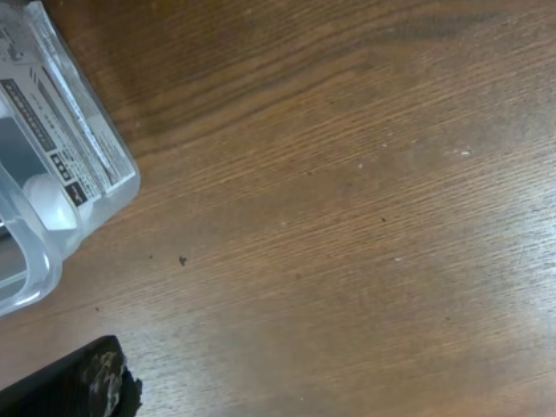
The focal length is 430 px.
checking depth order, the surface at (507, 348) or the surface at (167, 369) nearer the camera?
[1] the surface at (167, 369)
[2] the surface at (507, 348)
2
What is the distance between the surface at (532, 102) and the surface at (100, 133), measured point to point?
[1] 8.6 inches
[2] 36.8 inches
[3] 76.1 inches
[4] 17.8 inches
1
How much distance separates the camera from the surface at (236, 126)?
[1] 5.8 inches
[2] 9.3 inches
2
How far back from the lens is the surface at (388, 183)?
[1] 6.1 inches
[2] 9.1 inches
2
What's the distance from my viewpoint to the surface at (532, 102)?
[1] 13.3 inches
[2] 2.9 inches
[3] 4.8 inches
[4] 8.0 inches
4
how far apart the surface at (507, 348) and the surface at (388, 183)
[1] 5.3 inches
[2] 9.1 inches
1
